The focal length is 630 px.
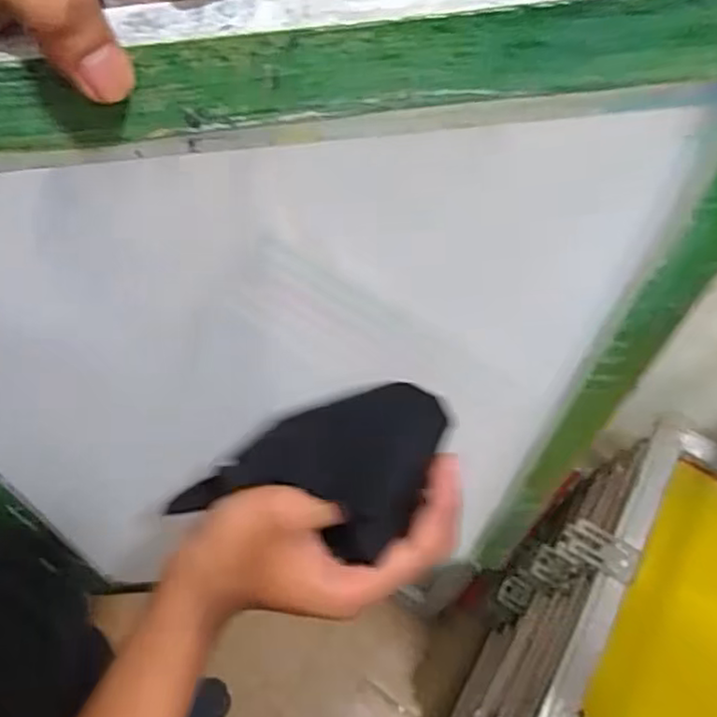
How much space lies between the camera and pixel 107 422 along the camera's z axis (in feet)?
3.481

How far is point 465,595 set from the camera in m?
1.402

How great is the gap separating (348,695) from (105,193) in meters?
1.074

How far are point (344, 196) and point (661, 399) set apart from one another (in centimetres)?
57.5

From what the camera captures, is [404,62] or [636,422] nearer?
[404,62]

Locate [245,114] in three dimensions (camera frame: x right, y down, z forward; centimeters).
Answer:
(-4.0, -8.6, 20.8)

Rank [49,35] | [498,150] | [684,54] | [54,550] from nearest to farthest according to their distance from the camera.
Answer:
[49,35] < [684,54] < [54,550] < [498,150]

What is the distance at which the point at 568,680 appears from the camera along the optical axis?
85.6cm

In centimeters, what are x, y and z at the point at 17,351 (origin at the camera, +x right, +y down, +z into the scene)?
(-55.4, -1.5, 95.6)

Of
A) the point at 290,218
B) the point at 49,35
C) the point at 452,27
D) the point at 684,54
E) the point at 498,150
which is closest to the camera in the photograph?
the point at 49,35

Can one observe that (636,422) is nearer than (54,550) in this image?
No

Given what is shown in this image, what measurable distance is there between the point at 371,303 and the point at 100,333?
47.5cm

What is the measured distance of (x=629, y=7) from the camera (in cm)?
20.0

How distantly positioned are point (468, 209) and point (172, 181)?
1.495ft

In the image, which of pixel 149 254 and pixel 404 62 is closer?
pixel 404 62

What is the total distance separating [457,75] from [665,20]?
0.064 meters

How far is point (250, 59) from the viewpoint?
192 mm

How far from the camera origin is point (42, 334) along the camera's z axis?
0.970 meters

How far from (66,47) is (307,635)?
135.7 centimetres

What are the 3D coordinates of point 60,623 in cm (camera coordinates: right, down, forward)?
(-23.7, 20.4, 49.1)

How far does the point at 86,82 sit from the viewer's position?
176mm

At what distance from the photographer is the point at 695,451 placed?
3.351ft

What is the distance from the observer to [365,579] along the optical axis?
12.41 inches
